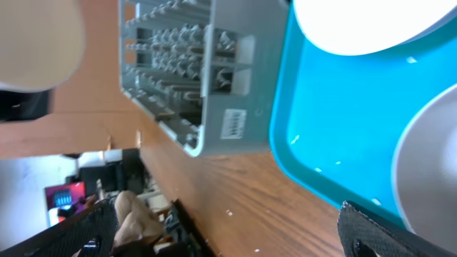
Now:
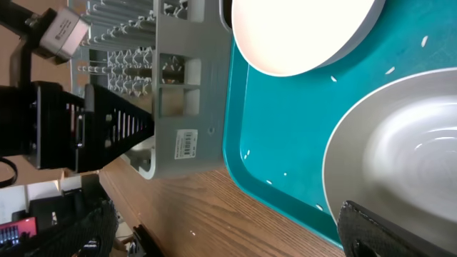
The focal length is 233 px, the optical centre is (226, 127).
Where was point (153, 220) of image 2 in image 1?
[189, 196]
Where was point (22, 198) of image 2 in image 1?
[73, 165]
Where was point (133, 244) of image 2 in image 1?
[170, 215]
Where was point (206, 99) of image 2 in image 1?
[256, 79]
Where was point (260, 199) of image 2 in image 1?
[307, 187]
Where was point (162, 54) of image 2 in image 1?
[217, 29]
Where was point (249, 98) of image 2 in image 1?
[303, 79]
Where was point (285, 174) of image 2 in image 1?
[338, 163]
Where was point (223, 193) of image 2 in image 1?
[264, 176]
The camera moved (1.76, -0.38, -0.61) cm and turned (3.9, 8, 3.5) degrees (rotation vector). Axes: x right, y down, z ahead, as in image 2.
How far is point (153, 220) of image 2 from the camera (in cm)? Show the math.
Same point in image 1: (189, 196)
Lens distortion: small
Corrected for the turn = (189, 196) rotated by (-3.9, -8, -3.5) degrees = (158, 219)
Parallax in x = 158 - 153 = 5 px, too small to triangulate
Estimated depth ≈ 50.9 cm
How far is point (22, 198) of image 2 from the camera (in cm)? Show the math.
Same point in image 1: (73, 165)
Lens distortion: small
Corrected for the turn = (73, 165) rotated by (-3.9, -8, -3.5) degrees = (22, 198)
Parallax in x = 22 - 22 = 0 px, too small to triangulate
Estimated depth ≈ 205.8 cm
